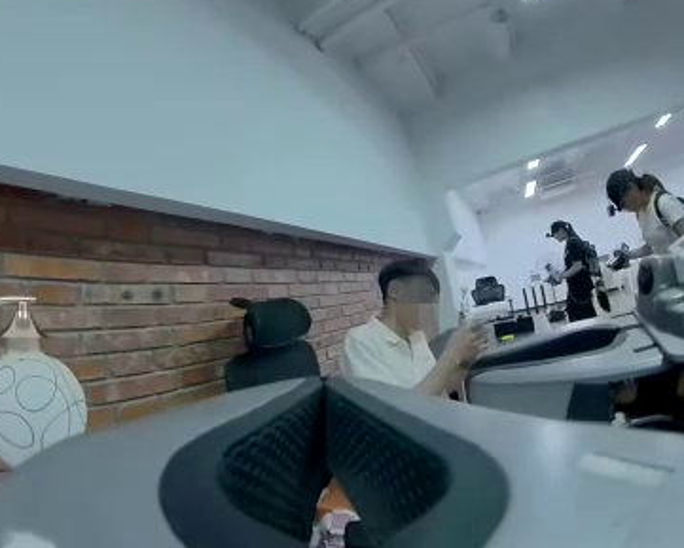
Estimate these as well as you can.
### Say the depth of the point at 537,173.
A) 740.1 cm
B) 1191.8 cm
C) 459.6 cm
C

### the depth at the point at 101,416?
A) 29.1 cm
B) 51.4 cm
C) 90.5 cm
B

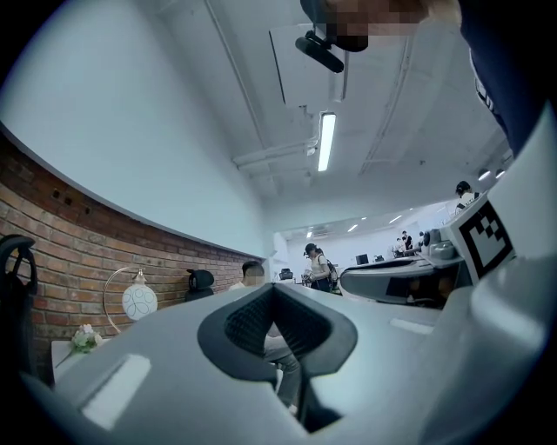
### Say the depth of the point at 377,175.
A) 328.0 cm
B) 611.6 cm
A

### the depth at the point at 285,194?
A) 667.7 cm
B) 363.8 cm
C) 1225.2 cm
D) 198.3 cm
B

